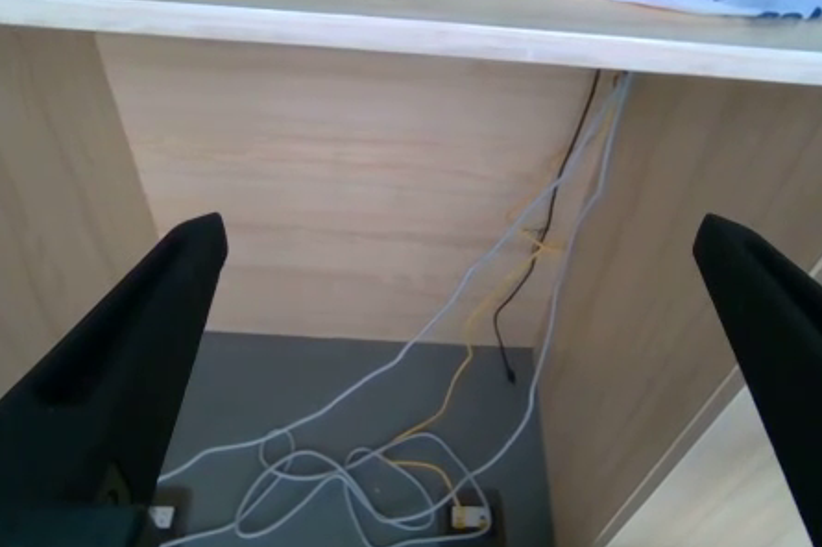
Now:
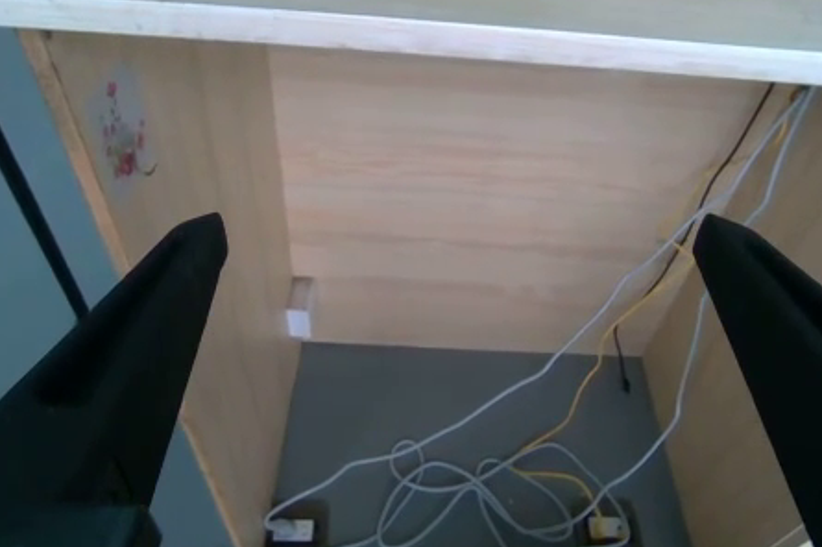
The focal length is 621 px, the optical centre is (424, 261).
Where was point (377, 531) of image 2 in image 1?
[236, 518]
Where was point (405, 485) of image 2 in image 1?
[271, 472]
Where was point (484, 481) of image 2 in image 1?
[351, 470]
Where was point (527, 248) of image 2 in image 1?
[393, 237]
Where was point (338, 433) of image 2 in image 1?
[213, 419]
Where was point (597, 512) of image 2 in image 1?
[456, 501]
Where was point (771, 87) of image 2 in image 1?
[597, 73]
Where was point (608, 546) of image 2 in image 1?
[468, 535]
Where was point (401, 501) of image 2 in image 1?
[265, 489]
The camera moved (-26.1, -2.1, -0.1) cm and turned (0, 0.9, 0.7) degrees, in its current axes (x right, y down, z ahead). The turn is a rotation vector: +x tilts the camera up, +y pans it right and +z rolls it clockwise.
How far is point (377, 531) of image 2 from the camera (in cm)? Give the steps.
Match in image 1: (236, 518)
Lens distortion: small
Without the rotation = (236, 518) rotated by (0, -0.9, -0.7) degrees = (228, 522)
Parallax in x = 228 - 377 = -149 px
Pixels from centre = 228 - 424 = -196 px
Depth = (focal length * move right - pixels from centre * move ahead) / parallax = (621 * (-26.1) - (-196) * (-0.1)) / (-149) = (-16208.1 - 19.6) / (-149) = -16227.7 / (-149) = 108.9 cm
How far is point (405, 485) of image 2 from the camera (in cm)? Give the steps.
Match in image 1: (271, 472)
Lens distortion: small
Without the rotation = (271, 472) rotated by (0, -0.9, -0.7) degrees = (263, 475)
Parallax in x = 263 - 405 = -142 px
Pixels from centre = 263 - 424 = -161 px
Depth = (focal length * move right - pixels from centre * move ahead) / parallax = (621 * (-26.1) - (-161) * (-0.1)) / (-142) = (-16208.1 - 16.1) / (-142) = -16224.2 / (-142) = 114.3 cm
